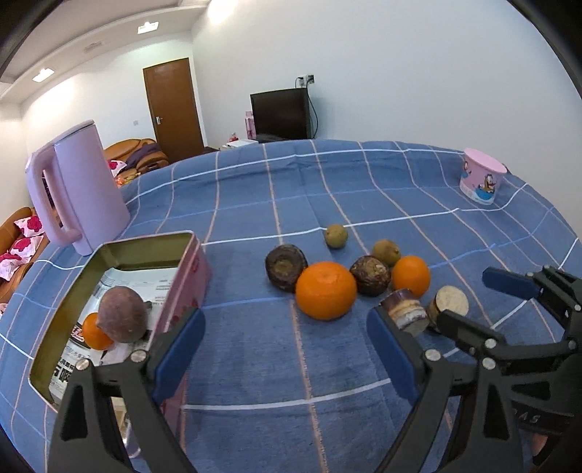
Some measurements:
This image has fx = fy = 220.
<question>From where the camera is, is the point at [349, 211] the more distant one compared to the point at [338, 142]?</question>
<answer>No.</answer>
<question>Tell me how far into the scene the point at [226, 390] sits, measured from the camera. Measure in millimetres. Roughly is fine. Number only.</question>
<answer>128</answer>
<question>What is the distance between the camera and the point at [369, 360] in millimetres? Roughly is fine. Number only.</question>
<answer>136</answer>
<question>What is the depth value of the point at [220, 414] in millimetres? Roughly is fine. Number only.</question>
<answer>113</answer>
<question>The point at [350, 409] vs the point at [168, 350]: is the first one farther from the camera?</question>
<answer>Yes.</answer>
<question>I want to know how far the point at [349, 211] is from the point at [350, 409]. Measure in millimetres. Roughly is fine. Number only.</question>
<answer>242</answer>
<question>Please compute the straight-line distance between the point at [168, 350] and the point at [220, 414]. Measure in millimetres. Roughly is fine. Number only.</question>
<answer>82</answer>
